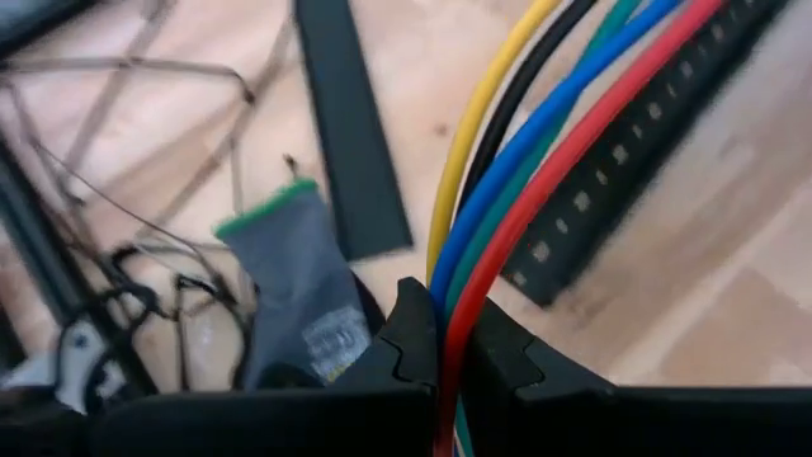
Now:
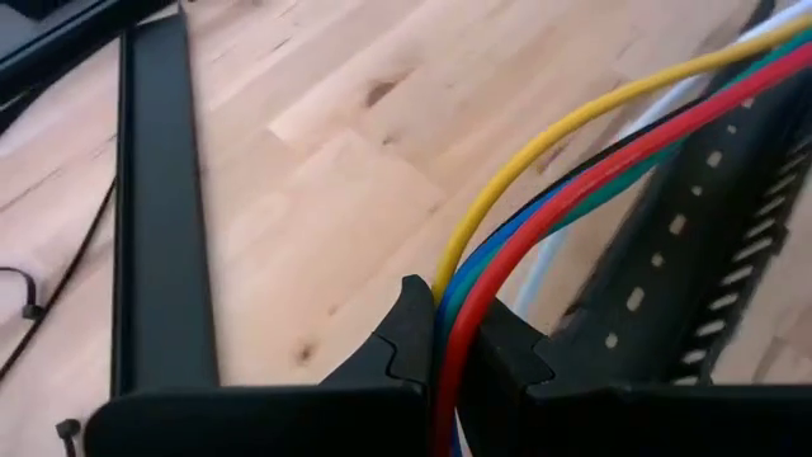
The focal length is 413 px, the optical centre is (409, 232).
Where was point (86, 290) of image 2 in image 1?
[282, 86]
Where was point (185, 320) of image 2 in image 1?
[360, 107]
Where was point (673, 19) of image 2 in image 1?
out of view
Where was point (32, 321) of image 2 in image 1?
[247, 104]
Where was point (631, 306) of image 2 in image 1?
[654, 115]
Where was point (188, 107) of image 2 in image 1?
out of view
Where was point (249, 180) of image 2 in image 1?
[393, 24]
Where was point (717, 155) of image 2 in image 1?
[723, 32]
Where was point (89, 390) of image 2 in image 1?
[297, 144]
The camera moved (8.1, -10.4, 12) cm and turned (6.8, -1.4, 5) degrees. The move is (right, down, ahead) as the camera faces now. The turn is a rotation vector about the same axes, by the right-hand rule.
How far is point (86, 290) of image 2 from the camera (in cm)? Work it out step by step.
Same point in image 1: (282, 86)
Lens distortion: small
Corrected for the turn = (282, 86) rotated by (-6.8, 1.4, -5) degrees = (287, 151)
Parallax in x = 287 − 86 = 201 px
Pixels from centre = 287 − 409 = -122 px
Depth = (focal length × move right − pixels from centre × move ahead) / parallax = (413 × 8.1 − (-122) × 12) / 201 = (3345.3 − (-1464)) / 201 = 4809.3 / 201 = 23.9 cm
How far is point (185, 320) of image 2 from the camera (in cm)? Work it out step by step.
Same point in image 1: (360, 107)
Lens distortion: small
Corrected for the turn = (360, 107) rotated by (-6.8, 1.4, -5) degrees = (363, 163)
Parallax in x = 363 − 185 = 178 px
Pixels from centre = 363 − 409 = -46 px
Depth = (focal length × move right − pixels from centre × move ahead) / parallax = (413 × 8.1 − (-46) × 12) / 178 = (3345.3 − (-552)) / 178 = 3897.3 / 178 = 21.9 cm
